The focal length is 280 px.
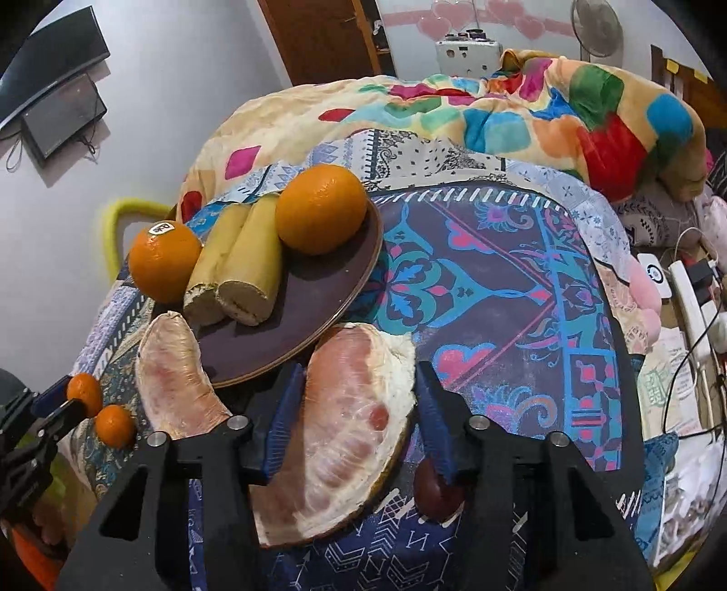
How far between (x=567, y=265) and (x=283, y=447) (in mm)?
176

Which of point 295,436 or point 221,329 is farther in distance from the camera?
point 221,329

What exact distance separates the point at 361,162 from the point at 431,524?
0.38 m

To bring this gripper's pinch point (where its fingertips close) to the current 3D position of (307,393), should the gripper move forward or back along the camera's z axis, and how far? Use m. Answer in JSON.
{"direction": "back", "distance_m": 0.019}

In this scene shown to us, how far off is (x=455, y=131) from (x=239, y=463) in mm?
484

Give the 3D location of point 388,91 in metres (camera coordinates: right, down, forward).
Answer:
(0.095, -0.607, 0.644)

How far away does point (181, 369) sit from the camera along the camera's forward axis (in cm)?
11.4

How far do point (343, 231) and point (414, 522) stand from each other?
15.6cm

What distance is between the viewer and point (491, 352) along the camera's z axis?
0.12m

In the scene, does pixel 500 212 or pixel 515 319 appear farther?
pixel 500 212

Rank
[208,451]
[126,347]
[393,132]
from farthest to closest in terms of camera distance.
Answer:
[393,132]
[126,347]
[208,451]

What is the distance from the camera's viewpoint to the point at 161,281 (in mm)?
168

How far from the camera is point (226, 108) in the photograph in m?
1.48

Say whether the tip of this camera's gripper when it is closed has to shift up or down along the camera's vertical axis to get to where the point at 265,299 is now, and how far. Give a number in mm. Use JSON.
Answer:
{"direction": "up", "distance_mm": 38}

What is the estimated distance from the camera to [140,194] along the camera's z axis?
1.00 metres

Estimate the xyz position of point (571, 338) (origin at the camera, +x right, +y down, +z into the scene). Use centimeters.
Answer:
(10.9, 1.8, 11.0)

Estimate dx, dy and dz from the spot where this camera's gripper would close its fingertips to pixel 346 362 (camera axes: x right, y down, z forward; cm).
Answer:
(-0.5, -1.2, -1.6)

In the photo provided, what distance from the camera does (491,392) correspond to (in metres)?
0.11

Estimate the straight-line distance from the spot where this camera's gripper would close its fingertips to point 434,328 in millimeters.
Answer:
47

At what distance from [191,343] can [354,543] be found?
0.387 feet

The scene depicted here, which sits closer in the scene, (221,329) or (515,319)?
(515,319)

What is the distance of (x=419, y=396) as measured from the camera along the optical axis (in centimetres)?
10.3

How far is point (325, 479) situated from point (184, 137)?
1.79m

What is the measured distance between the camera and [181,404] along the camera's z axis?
10.9 centimetres

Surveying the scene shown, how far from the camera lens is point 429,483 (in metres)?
0.08

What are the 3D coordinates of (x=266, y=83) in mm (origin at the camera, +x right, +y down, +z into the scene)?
(-780, -1925, 1837)

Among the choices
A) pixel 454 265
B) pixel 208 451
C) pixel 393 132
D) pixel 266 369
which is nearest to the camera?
pixel 208 451
